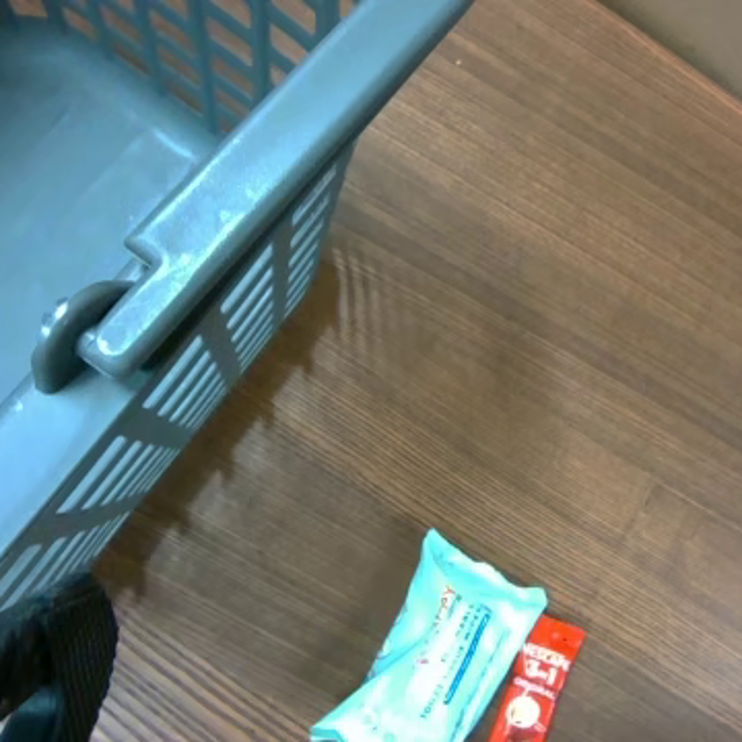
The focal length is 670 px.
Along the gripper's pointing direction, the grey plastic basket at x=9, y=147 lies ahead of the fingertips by 31.1 cm.
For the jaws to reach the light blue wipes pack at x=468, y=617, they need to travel 1.1 cm to the right, 20.7 cm down and 19.7 cm forward.
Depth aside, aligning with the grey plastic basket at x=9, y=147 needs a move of 24.2 cm to the left and 2.3 cm up.
